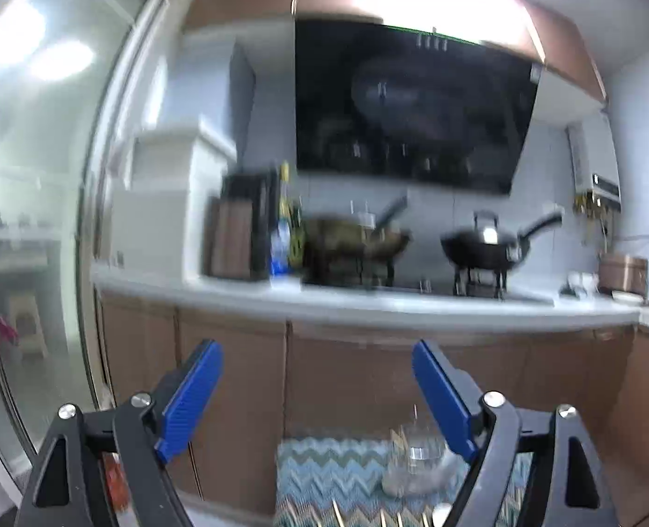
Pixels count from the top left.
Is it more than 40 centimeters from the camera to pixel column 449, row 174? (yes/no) yes
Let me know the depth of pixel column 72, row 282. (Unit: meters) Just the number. 0.656
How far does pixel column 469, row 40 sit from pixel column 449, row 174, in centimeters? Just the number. 53.6
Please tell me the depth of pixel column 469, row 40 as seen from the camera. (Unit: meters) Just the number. 0.630
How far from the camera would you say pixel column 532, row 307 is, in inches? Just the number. 21.9
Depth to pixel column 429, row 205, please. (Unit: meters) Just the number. 1.092
